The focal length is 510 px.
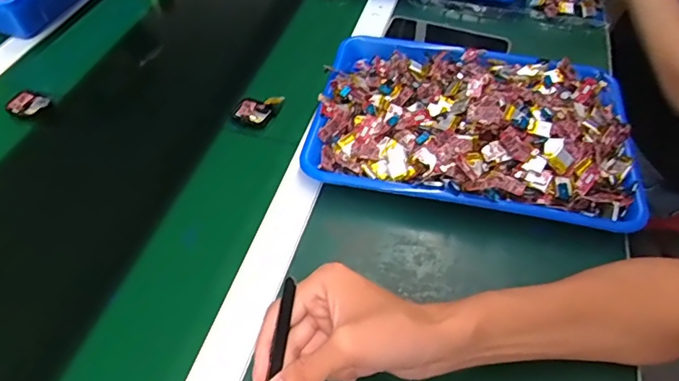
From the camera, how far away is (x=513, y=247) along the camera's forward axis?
1.628ft

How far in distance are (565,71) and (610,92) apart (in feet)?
0.200

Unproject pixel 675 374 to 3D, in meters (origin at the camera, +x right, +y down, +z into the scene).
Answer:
(0.256, 0.140, 0.393)

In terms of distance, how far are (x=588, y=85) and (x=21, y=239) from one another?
83.4 centimetres

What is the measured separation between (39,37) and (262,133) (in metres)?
0.368

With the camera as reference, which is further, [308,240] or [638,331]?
[308,240]

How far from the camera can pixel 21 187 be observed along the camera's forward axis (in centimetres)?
80.4

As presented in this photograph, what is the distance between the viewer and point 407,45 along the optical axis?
0.637 meters

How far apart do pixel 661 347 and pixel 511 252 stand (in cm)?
14.9

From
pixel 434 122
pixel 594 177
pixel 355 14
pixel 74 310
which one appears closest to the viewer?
pixel 594 177

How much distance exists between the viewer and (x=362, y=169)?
506 millimetres

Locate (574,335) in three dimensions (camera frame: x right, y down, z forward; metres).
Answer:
(0.171, 0.105, 0.373)

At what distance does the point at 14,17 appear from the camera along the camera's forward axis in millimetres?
659

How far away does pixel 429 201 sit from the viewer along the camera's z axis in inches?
19.11

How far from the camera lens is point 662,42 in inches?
29.19

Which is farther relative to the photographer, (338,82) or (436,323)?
(338,82)

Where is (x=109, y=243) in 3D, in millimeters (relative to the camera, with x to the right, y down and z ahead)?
(-394, 91, 880)

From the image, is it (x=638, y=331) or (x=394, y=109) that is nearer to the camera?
(x=638, y=331)

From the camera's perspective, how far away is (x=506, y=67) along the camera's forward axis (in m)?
0.593

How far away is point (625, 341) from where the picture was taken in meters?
0.380

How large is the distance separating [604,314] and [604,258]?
4.93 inches

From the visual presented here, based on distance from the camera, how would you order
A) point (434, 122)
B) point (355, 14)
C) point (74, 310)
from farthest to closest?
point (74, 310) > point (355, 14) > point (434, 122)

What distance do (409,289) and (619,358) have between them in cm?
16.7
